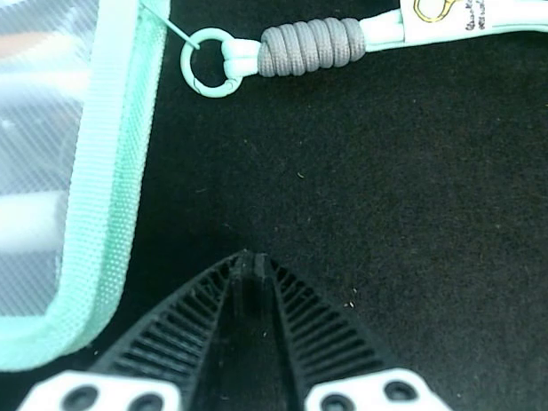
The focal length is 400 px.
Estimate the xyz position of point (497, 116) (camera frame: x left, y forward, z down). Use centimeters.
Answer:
(-7.8, 13.9, -3.1)

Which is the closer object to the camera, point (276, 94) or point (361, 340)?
point (361, 340)

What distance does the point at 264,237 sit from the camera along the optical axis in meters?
0.137

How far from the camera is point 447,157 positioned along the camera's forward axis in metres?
0.138

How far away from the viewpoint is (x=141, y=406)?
7.4 cm

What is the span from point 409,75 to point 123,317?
13.0 centimetres

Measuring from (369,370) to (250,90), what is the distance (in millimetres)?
102

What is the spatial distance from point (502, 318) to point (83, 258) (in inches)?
4.95

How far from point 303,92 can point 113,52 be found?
2.59 inches

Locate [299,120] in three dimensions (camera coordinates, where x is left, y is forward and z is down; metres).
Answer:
(-0.009, 0.142, -0.030)

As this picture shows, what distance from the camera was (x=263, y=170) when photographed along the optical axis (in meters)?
0.141

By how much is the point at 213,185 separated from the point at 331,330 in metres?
0.068

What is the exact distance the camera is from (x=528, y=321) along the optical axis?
12.8 cm

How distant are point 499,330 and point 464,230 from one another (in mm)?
34

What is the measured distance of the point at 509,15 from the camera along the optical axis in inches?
5.11

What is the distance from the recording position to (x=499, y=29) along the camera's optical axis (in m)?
0.132

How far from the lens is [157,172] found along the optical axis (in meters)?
0.143

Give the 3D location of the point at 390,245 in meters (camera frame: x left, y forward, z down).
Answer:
(-0.039, 0.135, 0.014)

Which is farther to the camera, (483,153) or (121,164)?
(483,153)

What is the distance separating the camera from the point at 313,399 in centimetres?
7.4
